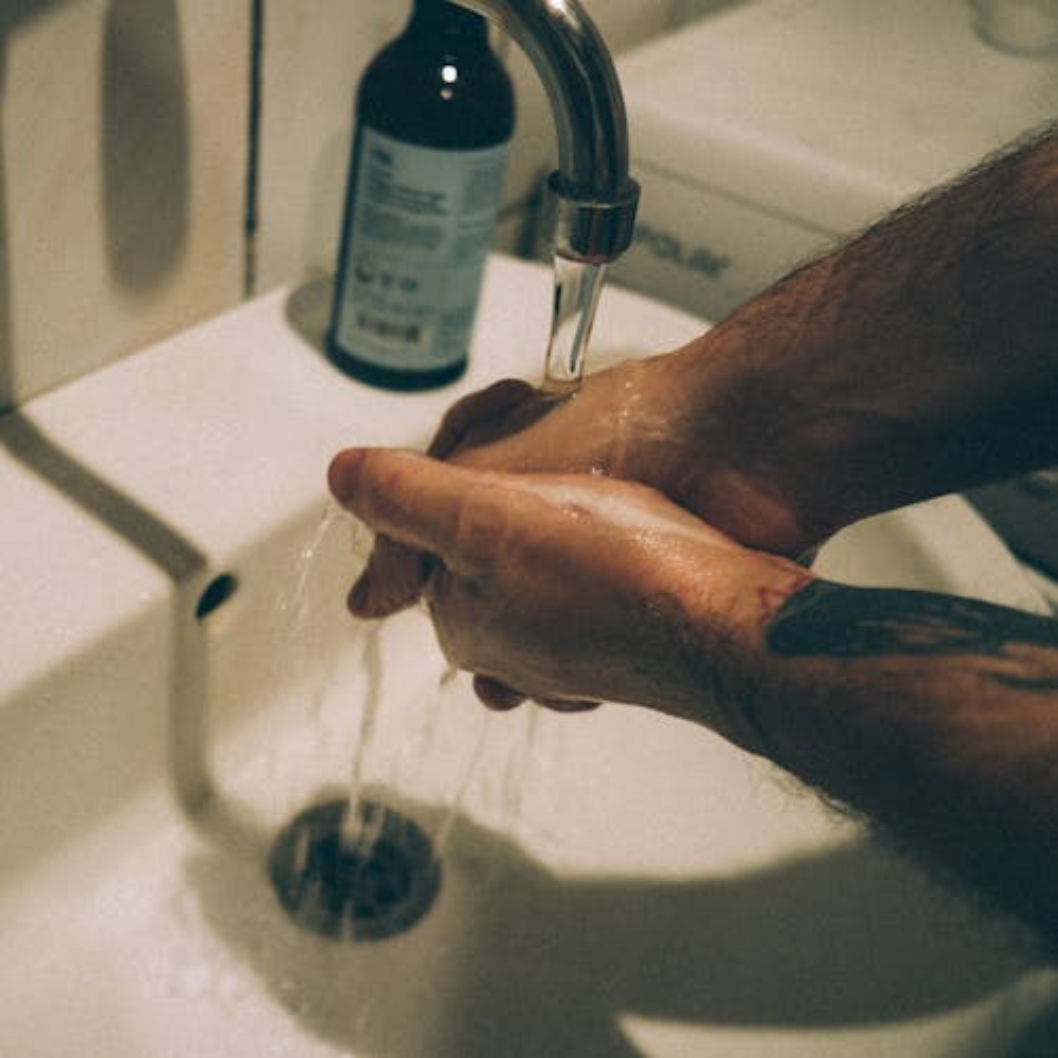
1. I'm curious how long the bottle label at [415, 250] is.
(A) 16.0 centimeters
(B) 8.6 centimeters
B
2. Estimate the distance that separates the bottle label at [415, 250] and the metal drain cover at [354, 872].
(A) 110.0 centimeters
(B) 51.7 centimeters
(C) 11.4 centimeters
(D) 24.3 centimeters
D
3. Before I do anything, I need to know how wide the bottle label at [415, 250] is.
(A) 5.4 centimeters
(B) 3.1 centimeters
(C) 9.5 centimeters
A
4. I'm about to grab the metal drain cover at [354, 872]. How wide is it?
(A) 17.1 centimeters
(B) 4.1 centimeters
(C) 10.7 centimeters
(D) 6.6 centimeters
D
